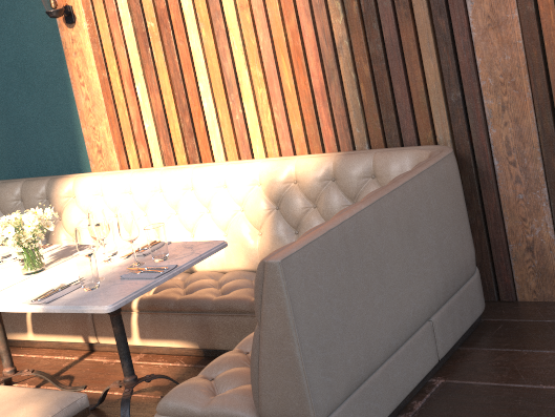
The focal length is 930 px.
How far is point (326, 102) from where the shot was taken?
4.92 m

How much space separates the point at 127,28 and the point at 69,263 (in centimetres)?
166

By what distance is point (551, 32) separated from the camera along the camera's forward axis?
413 cm

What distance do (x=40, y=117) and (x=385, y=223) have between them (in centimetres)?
330

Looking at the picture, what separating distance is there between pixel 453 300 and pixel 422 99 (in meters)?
1.04

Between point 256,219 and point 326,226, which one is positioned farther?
point 256,219

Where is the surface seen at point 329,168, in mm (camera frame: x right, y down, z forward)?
(272, -207, 4816)

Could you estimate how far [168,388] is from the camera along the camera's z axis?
460 cm

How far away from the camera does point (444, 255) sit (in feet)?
13.6

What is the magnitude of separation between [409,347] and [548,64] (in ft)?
4.78

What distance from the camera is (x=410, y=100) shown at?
4.66m

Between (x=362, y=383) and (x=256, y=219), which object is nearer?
(x=362, y=383)

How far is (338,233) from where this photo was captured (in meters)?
3.45

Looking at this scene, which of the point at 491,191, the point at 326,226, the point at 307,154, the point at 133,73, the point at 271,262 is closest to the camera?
the point at 271,262

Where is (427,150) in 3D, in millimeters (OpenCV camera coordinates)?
(728, -278, 4468)

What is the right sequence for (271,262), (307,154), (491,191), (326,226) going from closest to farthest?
(271,262)
(326,226)
(491,191)
(307,154)

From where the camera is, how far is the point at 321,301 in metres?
3.34

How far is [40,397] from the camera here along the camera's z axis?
3729 millimetres

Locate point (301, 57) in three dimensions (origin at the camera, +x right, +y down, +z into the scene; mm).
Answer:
(127, -807, 4925)

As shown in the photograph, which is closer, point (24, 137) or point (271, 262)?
point (271, 262)

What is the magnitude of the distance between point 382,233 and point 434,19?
1297 mm

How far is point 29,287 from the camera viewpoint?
426 centimetres

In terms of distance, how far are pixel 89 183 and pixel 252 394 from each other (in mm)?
2664
